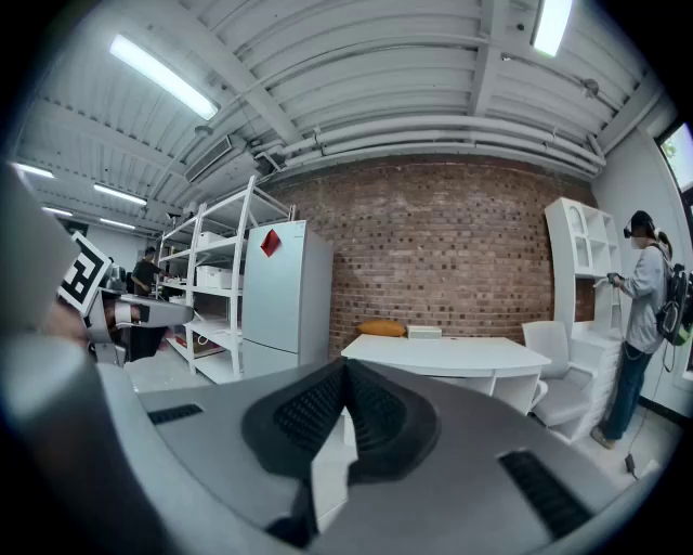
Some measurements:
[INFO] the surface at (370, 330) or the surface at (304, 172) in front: surface at (370, 330)
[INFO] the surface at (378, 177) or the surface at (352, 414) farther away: surface at (378, 177)
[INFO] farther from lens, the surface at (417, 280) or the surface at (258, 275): surface at (417, 280)
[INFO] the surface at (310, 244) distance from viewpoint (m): 1.08
